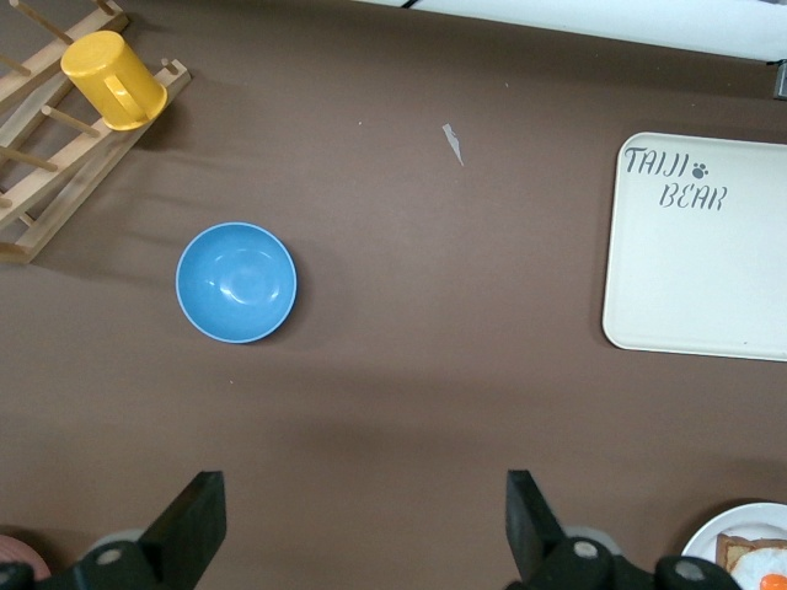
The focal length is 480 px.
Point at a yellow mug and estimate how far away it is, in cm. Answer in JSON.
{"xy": [100, 62], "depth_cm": 45.5}
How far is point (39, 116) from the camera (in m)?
0.561
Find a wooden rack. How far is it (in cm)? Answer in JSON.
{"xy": [64, 178], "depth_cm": 56.0}
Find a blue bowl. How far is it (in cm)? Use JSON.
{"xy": [236, 282], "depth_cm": 56.6}
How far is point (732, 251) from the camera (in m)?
0.584
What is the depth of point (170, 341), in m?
0.580
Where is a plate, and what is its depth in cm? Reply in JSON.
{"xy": [755, 521], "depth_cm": 57.8}
